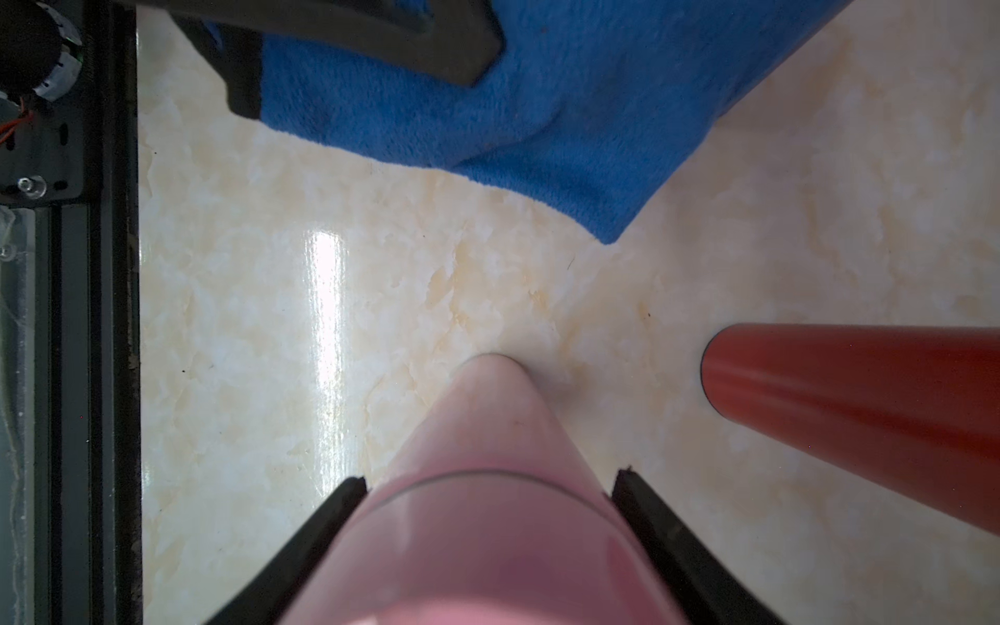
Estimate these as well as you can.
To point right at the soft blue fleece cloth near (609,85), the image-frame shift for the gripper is up.
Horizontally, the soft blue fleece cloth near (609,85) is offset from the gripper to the right.
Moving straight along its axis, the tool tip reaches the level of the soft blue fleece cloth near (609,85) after 5.0 cm.
